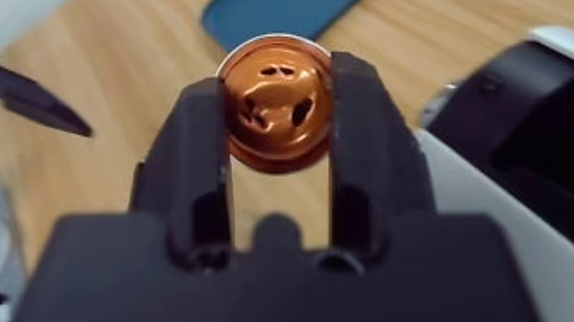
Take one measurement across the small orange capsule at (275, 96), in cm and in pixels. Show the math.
True span ≈ 3.1 cm
Edges: (275, 35), (275, 173)
Span in pixels = 173 - 35 = 138 px
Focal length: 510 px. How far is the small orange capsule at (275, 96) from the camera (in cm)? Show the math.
Distance = focal length × true span / span in pixels = 510 × 3.1 / 138 = 11.5 cm
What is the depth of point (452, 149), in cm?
16.4
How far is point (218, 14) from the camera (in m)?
0.621
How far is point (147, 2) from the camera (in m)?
0.704
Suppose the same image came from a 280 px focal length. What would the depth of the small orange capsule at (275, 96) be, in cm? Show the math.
Distance = focal length × true span / span in pixels = 280 × 3.1 / 138 = 6.3 cm
